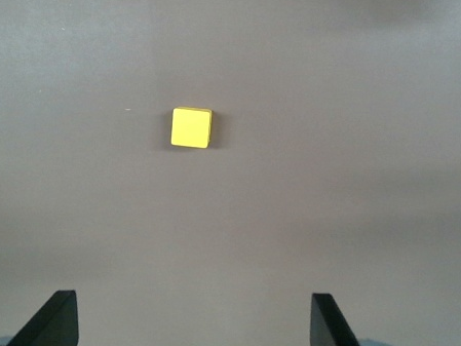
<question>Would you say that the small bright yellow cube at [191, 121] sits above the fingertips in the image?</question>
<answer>yes</answer>
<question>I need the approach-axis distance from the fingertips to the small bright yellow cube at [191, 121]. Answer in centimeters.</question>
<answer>37.3 cm</answer>
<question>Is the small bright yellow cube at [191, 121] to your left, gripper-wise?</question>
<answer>yes</answer>
